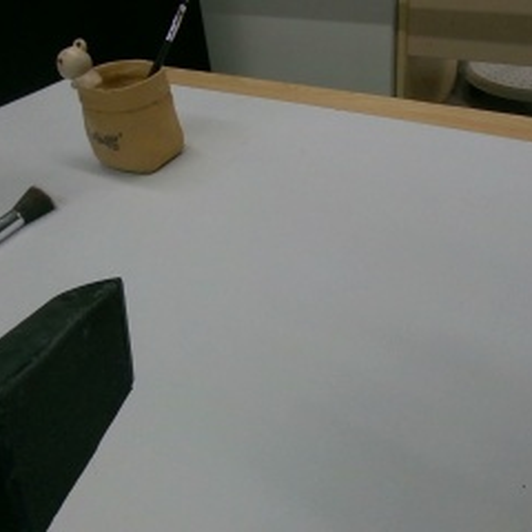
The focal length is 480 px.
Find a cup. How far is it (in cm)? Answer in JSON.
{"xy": [134, 118], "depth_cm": 39.3}
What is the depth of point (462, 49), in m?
1.402
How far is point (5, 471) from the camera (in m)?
0.061
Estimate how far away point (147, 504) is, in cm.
20.3
